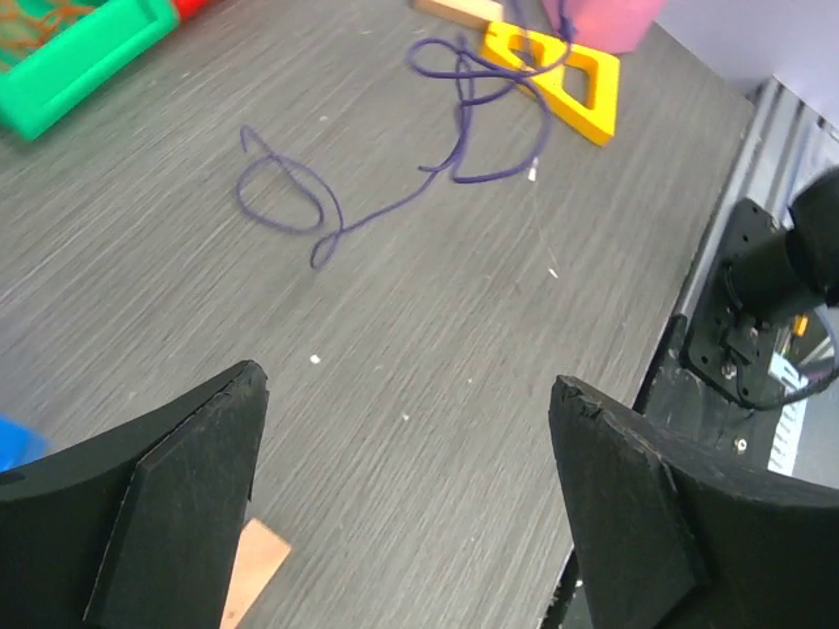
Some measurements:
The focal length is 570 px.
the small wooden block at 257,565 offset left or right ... left 7.2 cm
